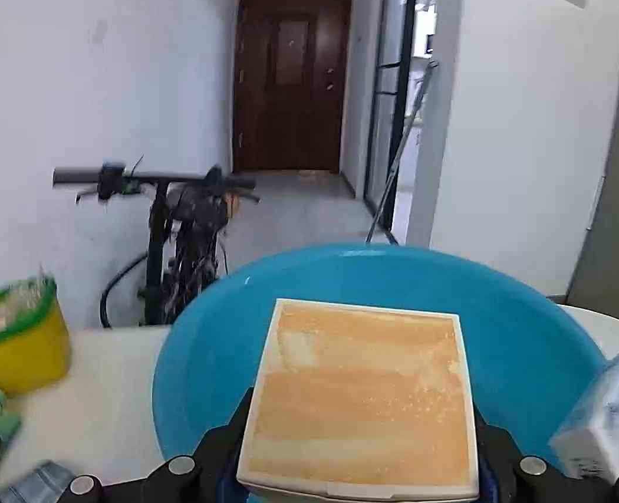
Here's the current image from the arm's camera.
> Tell me how far into the scene the spot at (364, 89) sits, measured from the camera. No need to be exact.
3.0 m
> Work out how far the spot at (374, 25) is from the camera's viewpoint. No need to be exact.
2.6 m
> For this image, determine the depth of the spot at (534, 167). No need to be exact.
1.4 m
> What's the as-the-crow-flies distance from the spot at (534, 167) to the spot at (196, 250)? No need to be exact.
1.5 m
> The spot at (107, 69) and the spot at (201, 149): which is further from the camera?
the spot at (201, 149)
> Looking at this photo, what's the depth of the spot at (196, 250)? No need to be exact.
1.3 m
